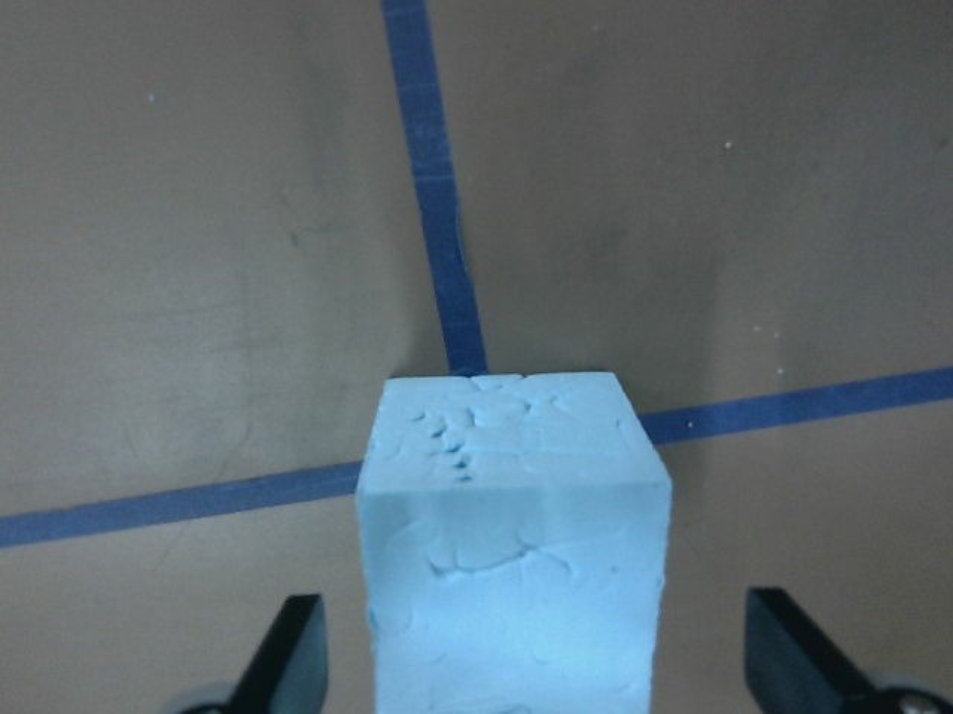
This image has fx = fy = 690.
need to line up on the block, how much each way
In centimeters, please. No need to be exact. Answer in a sentence.
=> Depth aside, aligning with the block needs a move of 0 centimetres to the left and 2 centimetres up.
What is the depth value of the block? In centimeters, please. No need to be exact. Answer in a sentence.
=> The photo places the block at a depth of 13 centimetres.
